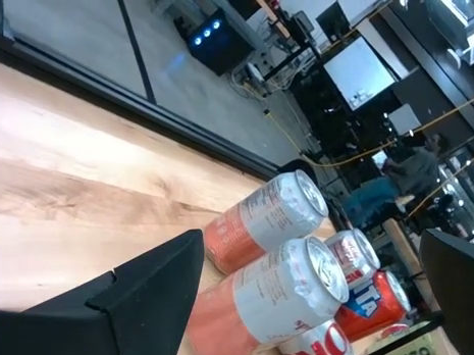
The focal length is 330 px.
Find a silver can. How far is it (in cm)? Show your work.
Pixel: (351, 246)
Edge pixels: (342, 231), (368, 280)
Size in the image = sqrt((368 - 342)^2 + (280 - 231)^2) = 55 px
Actual size ≈ 6.1 cm
Distance from the camera = focal length * actual size / size in the image = 330 * 6.1 / 55 = 36.6 cm
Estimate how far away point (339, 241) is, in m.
0.38
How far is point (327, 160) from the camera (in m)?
3.61
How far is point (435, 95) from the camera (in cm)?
358.1
